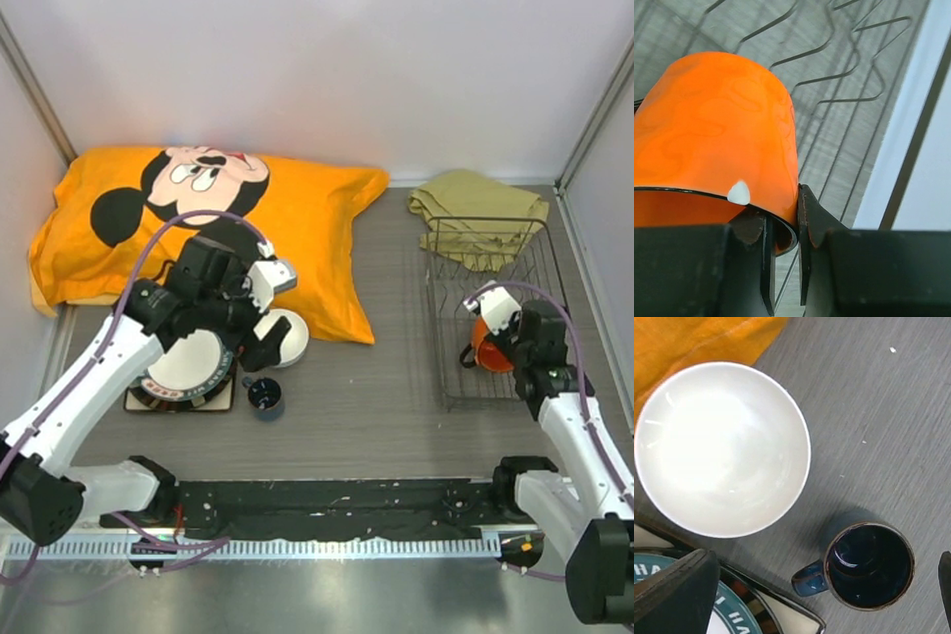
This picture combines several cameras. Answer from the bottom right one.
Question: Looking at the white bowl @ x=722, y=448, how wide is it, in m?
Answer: Approx. 0.118 m

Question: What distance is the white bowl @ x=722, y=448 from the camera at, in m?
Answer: Approx. 0.307 m

